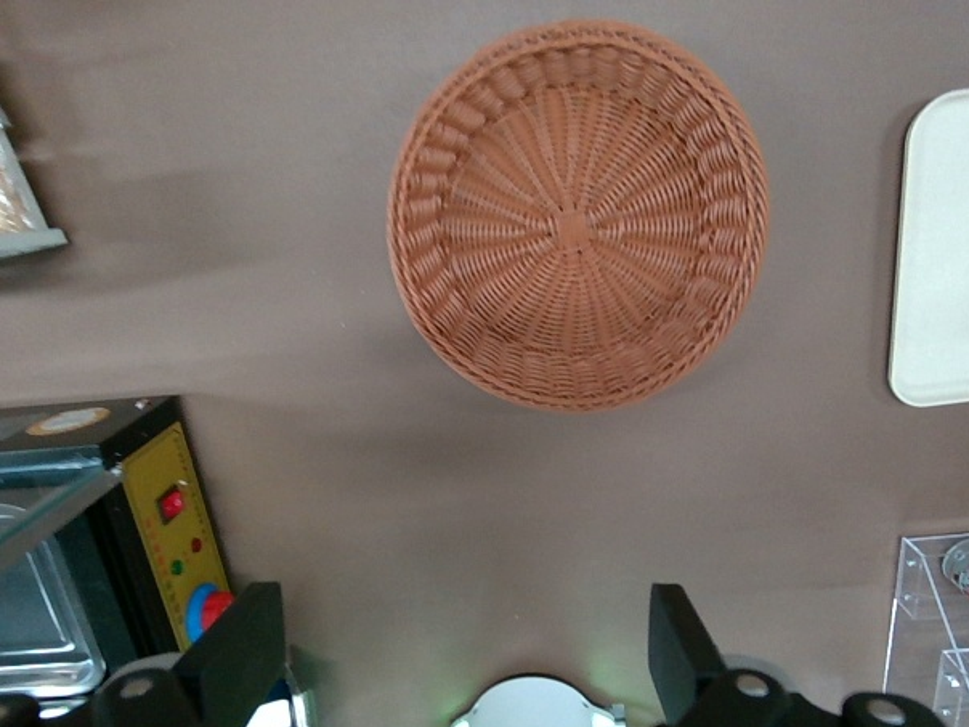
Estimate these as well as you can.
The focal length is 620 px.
Input: How far forward is the basket near column 579, row 193, measured from the fingertips along where the gripper points? Roughly is fine.
Output: 38 cm
Input: For the basket near column 579, row 193, what's the left/right correction for the gripper? Roughly is fine.
Output: Right: 7 cm
Input: Camera frame question: should the TCP go up or down to point at the basket near column 579, row 193?
Output: Up
